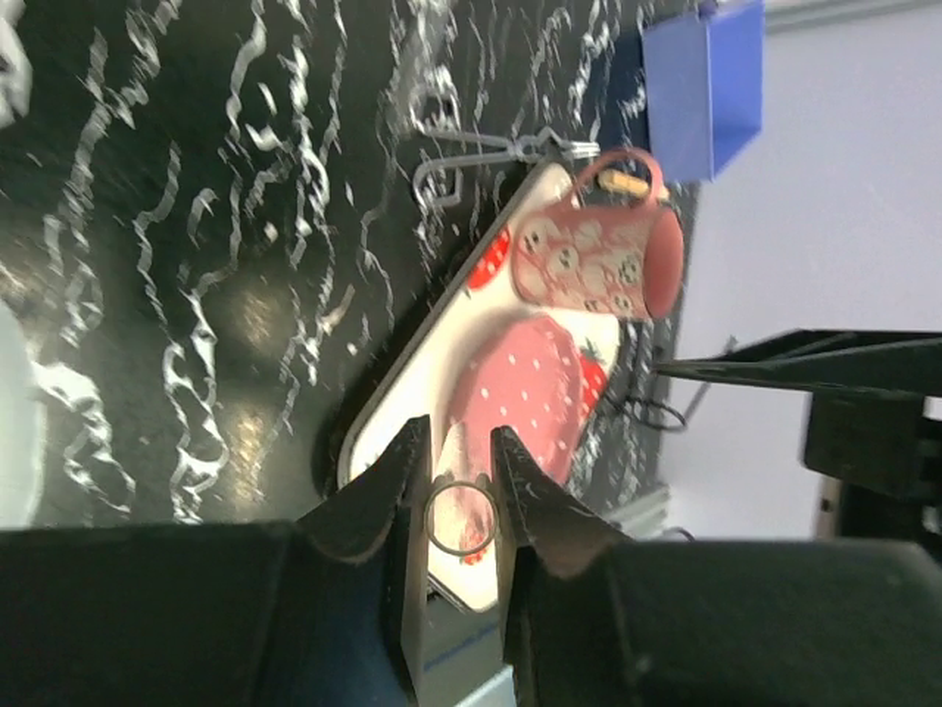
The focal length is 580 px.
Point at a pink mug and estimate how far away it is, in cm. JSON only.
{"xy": [590, 258], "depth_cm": 43.4}
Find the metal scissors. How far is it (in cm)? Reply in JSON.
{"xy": [495, 150], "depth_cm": 45.1}
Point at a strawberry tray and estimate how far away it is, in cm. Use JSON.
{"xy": [495, 360], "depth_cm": 46.5}
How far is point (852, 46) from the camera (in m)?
0.781
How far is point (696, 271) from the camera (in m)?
0.889
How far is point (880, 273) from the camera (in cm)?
76.0
